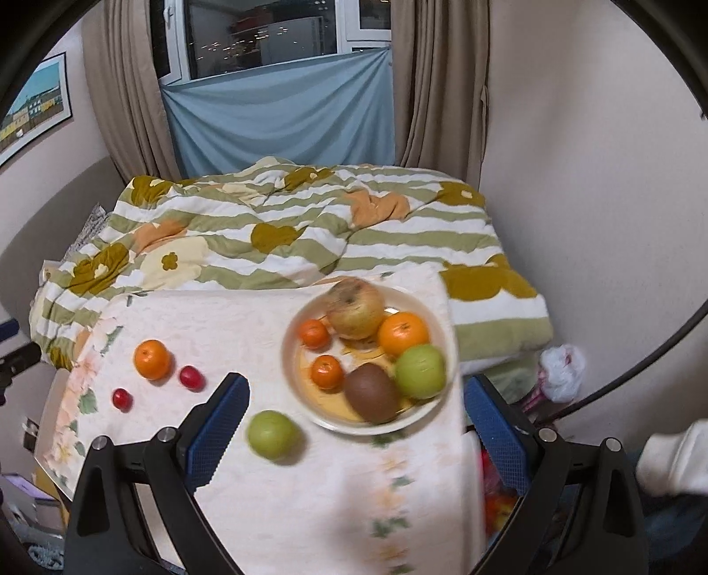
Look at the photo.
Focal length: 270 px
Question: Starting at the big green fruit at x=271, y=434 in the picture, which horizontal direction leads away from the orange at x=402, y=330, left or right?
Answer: Left

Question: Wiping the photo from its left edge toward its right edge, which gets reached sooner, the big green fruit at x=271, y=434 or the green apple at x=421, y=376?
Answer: The big green fruit

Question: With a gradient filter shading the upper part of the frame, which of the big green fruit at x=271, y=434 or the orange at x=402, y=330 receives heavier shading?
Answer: The orange

